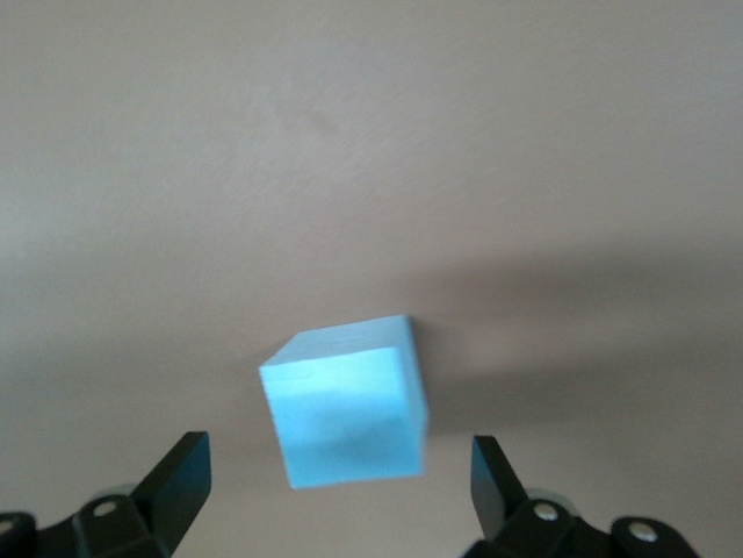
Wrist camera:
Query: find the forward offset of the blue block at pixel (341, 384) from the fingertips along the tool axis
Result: 1.0 in
